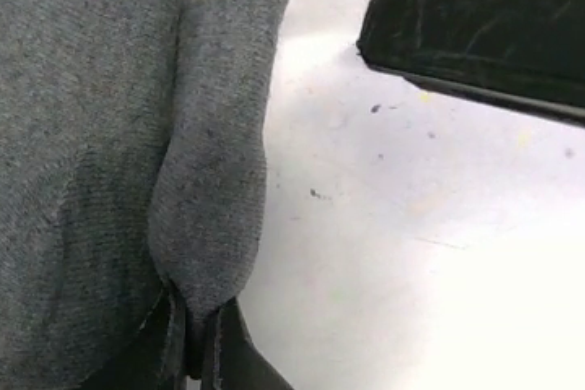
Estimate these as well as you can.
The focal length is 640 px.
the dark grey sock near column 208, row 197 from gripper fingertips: 0.026 m
